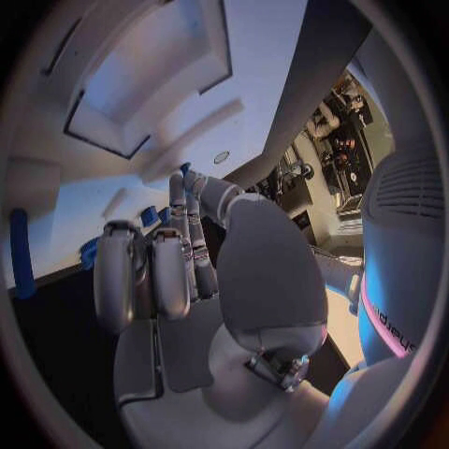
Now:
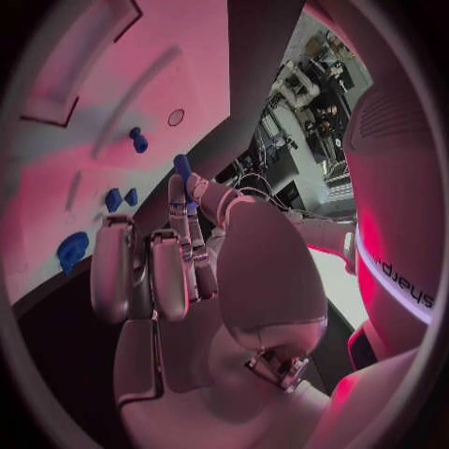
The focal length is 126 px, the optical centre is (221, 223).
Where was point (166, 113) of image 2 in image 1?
[214, 154]
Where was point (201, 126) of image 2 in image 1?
[237, 162]
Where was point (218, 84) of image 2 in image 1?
[261, 132]
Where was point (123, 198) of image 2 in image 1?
[157, 214]
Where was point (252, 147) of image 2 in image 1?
[272, 176]
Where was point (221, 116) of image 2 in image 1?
[255, 154]
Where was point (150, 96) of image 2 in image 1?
[207, 140]
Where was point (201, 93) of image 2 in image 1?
[246, 138]
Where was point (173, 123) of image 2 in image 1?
[217, 160]
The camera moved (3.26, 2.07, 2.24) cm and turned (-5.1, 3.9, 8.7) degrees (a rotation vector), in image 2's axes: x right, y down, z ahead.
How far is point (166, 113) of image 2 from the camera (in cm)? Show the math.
Same point in image 1: (214, 154)
Lens distortion: too large to triangulate
Depth by eye ≈ 11.0 cm
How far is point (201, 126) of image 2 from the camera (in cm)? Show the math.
Same point in image 1: (237, 162)
Lens distortion: too large to triangulate
Depth by eye ≈ 18.5 cm
